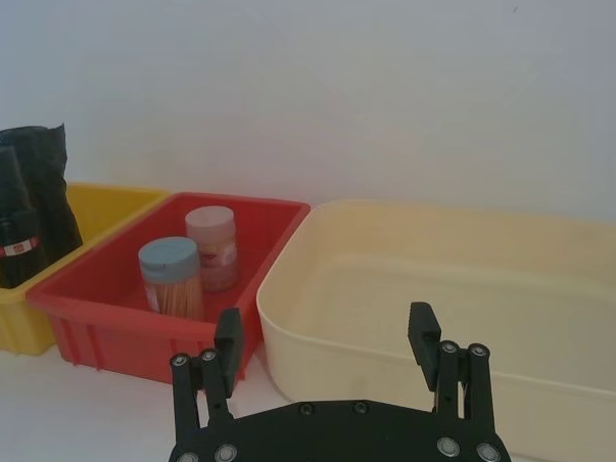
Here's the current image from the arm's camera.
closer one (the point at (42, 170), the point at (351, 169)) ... The point at (42, 170).
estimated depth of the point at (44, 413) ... 12 inches.
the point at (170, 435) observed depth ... 11 inches.
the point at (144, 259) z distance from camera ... 13 inches.
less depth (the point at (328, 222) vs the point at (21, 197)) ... The point at (21, 197).
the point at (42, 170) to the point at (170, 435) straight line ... 12 inches.
